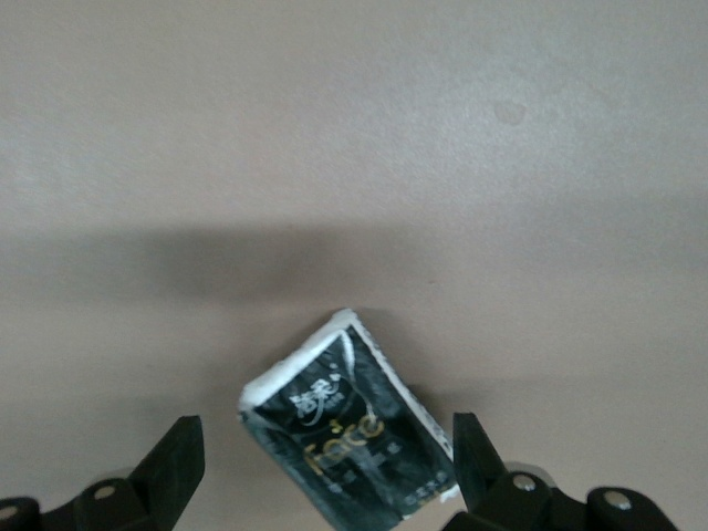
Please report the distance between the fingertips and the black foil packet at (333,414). I estimate 0.6 centimeters.
